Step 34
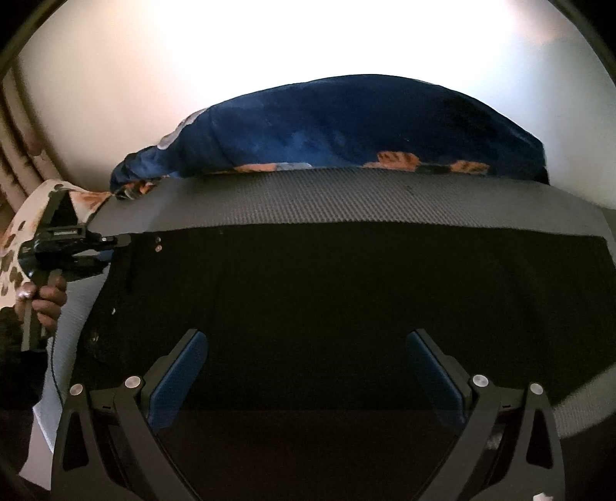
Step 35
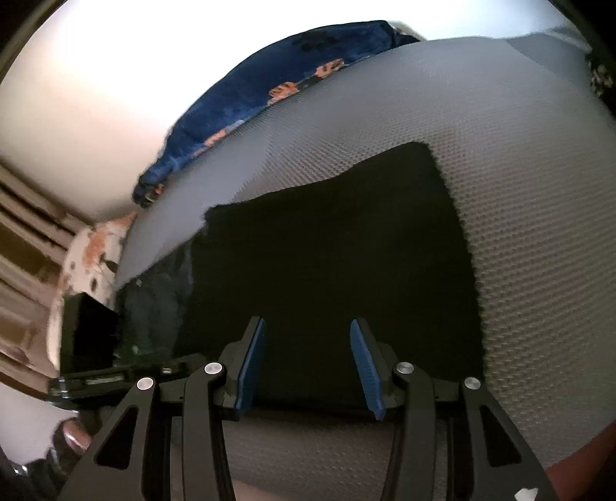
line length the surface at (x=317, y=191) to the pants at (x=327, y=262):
3.0 in
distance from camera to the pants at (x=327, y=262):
7.4 in
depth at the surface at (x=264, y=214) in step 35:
9.7 in
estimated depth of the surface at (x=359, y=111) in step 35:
9.9 in
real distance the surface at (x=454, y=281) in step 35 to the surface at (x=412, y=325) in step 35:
1.5 in
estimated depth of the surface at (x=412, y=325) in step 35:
5.3 in
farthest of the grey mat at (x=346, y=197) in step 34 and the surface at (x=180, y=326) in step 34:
the grey mat at (x=346, y=197) in step 34
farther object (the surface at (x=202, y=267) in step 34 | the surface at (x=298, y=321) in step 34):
the surface at (x=202, y=267) in step 34
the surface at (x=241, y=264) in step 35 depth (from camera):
9.2 in
